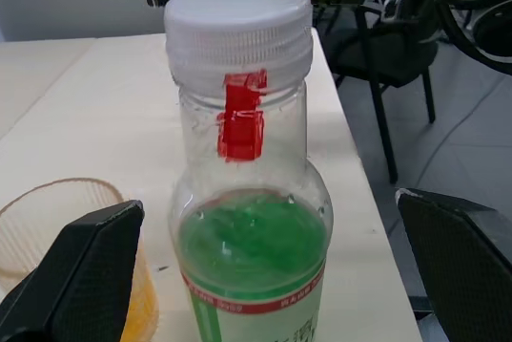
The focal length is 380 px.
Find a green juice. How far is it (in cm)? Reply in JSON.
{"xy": [232, 249], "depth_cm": 13.1}
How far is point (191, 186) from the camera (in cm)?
14.0
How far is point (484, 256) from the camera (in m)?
0.067
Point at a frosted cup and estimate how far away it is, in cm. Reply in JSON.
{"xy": [18, 237], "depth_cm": 19.3}
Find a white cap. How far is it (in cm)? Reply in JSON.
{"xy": [232, 27], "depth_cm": 8.4}
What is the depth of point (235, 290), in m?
0.134
